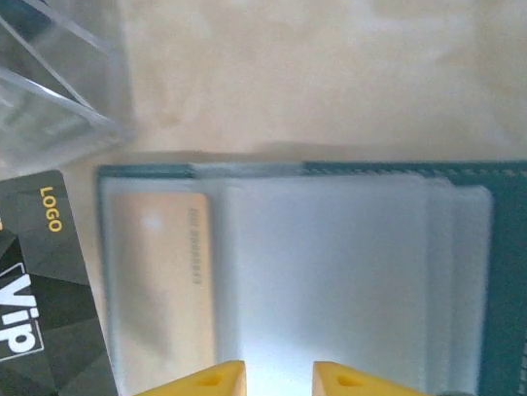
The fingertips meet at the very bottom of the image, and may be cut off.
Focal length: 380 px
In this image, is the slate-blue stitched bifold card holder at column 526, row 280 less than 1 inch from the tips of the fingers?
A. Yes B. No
B

